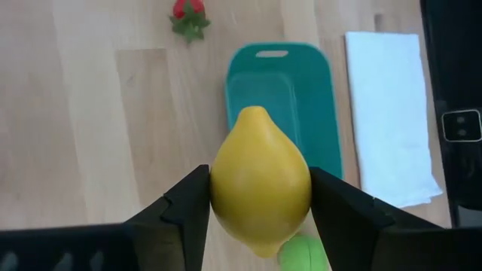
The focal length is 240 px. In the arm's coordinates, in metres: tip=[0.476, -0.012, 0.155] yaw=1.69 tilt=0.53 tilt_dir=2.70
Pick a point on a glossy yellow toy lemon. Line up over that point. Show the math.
Glossy yellow toy lemon: at (259, 184)
Going straight down, the gripper lands at: (265, 180)
Error right in the picture ≈ -0.011 m
Error up in the picture ≈ 0.000 m
Picture right, in the arm's axes = (cos(yaw), sin(yaw)) = (cos(1.69), sin(1.69)) = (-0.119, 0.993)
Picture up, in the arm's axes = (-sin(yaw), cos(yaw)) = (-0.993, -0.119)
Move = error right × picture right + error up × picture up = -0.011 × (-0.119, 0.993) + 0.000 × (-0.993, -0.119) = (0.001, -0.011) m
New position = tip + move = (0.476, -0.012) + (0.001, -0.011) = (0.477, -0.023) m
Length of the move = √(0.001² + (-0.011)²) = 0.011 m
Lined up before moving (within 0.02 m)? 0.011 < 0.02, so yes
